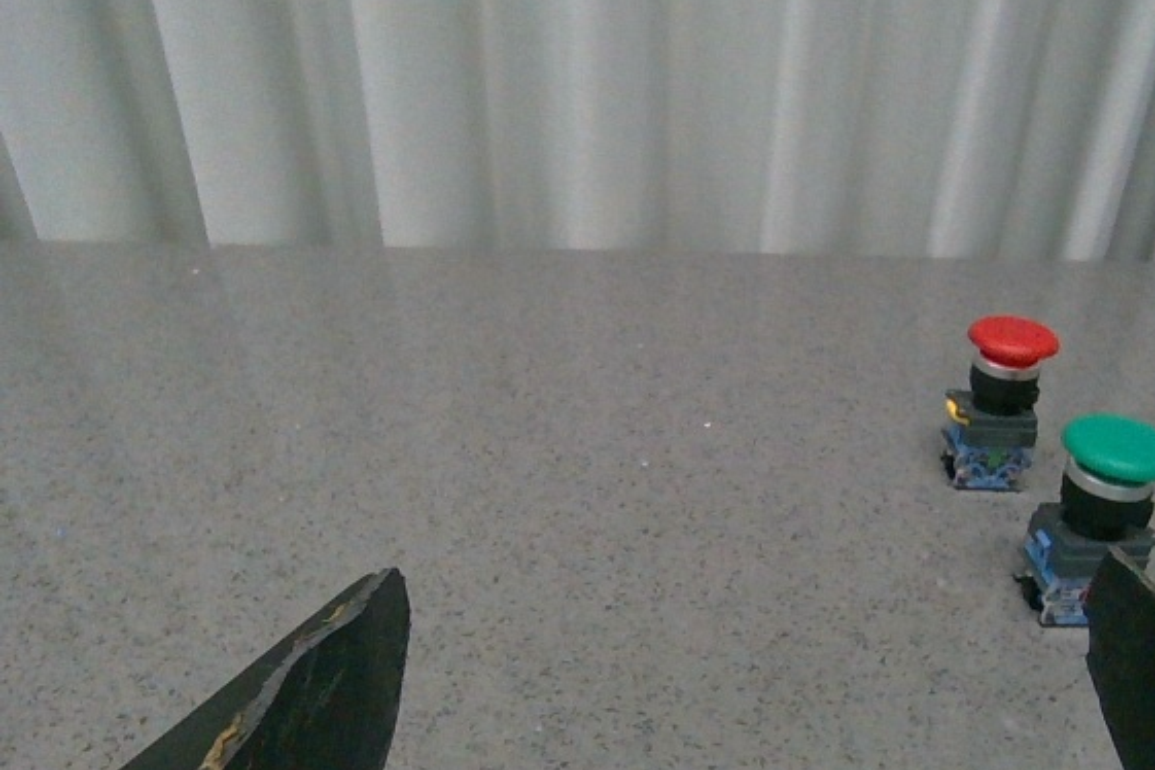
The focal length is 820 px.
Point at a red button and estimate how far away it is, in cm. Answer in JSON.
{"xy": [1018, 342], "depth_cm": 35.1}
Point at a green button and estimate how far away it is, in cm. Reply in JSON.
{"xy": [1123, 449], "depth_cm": 28.2}
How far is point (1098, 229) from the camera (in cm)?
67.2
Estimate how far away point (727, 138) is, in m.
0.65
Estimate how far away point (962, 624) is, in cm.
30.7
